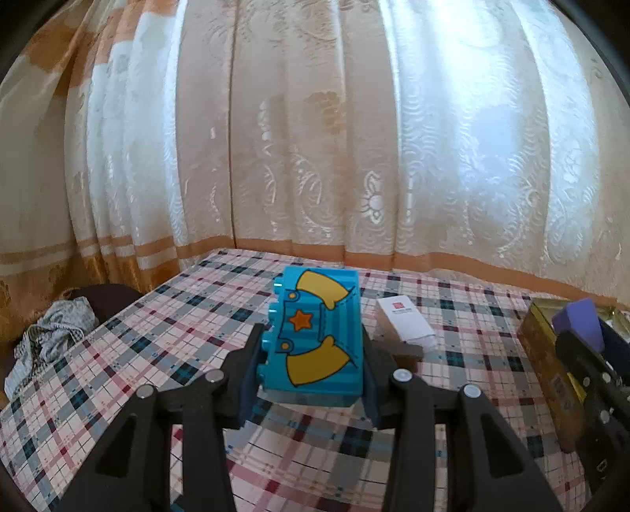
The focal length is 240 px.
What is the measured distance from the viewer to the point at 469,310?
0.281 meters

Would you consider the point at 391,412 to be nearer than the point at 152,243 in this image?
Yes

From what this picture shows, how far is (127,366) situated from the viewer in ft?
0.628

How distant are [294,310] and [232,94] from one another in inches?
16.98

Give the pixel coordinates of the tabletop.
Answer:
(118, 394)

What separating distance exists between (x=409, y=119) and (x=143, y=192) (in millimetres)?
570

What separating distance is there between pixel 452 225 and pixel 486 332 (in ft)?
0.624

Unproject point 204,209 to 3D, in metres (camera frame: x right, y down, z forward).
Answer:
(-0.213, -0.124, 0.455)

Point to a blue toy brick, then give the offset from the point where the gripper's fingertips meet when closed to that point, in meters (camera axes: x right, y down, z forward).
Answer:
[315,335], offset (0.003, -0.007, -0.032)

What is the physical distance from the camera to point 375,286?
0.350m

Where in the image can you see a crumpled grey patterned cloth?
(55, 339)

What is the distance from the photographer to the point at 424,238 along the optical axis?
1.170 feet

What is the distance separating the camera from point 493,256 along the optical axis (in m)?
0.320

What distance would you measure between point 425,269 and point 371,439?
0.304 metres

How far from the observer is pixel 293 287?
0.115 meters

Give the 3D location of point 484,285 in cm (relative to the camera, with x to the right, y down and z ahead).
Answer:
(30.3, 2.8, 33.1)

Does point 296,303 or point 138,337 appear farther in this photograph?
point 138,337

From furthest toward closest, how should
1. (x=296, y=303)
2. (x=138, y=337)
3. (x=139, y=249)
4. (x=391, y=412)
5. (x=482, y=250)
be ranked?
(x=139, y=249) > (x=482, y=250) > (x=138, y=337) > (x=296, y=303) > (x=391, y=412)

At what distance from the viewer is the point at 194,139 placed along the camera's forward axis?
1.245 feet

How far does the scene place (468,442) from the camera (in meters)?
0.043
